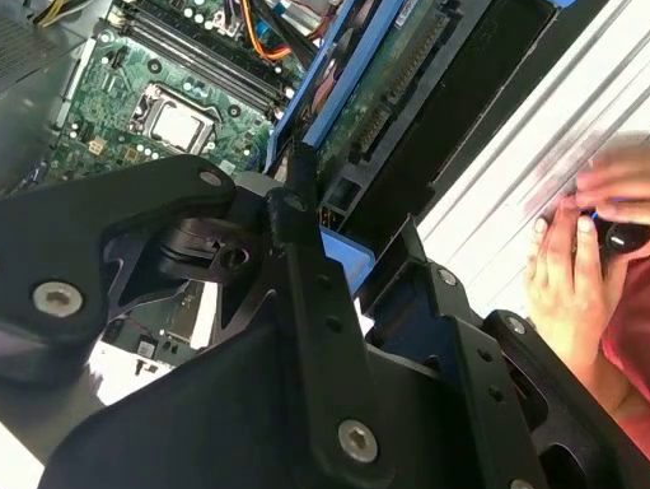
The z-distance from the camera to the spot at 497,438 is 8.0 cm.
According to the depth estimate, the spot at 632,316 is 71.4 cm from the camera.
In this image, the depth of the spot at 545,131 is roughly 48.3 cm.
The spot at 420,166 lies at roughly 13.5 cm from the camera.
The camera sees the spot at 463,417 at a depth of 8.4 cm.
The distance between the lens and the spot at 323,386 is 7.2 cm.
